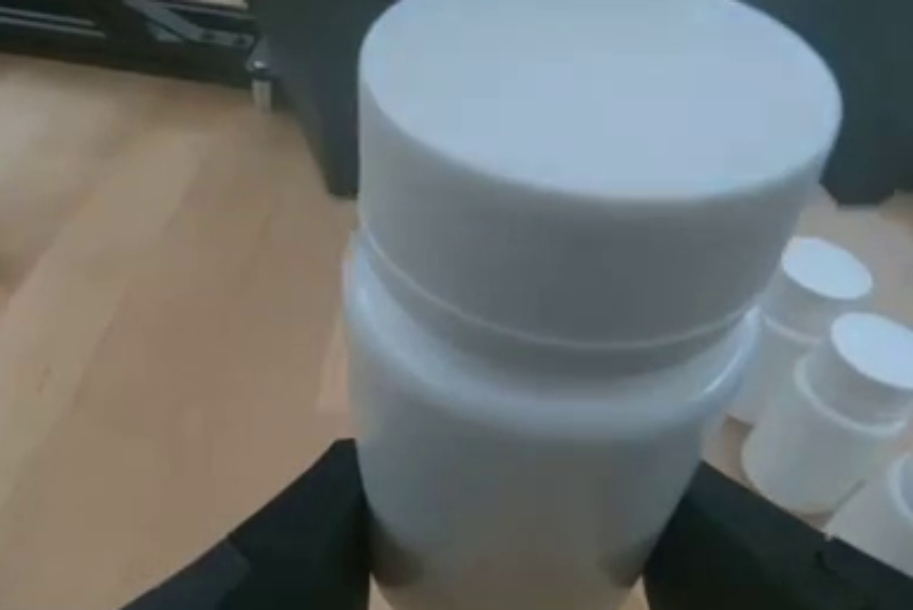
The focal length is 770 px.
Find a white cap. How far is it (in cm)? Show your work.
Position in the image: (603, 114)
Edge pixels: (358, 138), (818, 176)
Span in the image = √((818 - 358)² + (176 - 138)²) = 462 px
True span ≈ 3.1 cm
Depth = focal length · true span / span in the image = 770 · 3.1 / 462 = 5.2 cm
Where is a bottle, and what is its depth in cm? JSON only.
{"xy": [834, 420], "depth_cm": 25.7}
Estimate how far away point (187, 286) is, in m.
0.342
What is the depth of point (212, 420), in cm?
29.4
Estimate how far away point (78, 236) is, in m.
0.358
